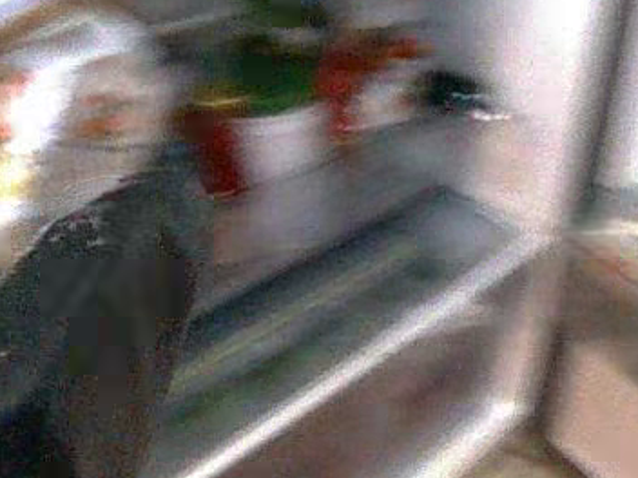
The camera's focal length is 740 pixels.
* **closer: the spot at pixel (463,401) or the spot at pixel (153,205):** the spot at pixel (153,205)
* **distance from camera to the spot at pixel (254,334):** 633 millimeters
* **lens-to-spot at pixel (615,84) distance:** 576 millimeters
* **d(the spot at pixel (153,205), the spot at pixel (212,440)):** 502 millimeters
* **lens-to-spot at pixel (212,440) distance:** 560 millimeters
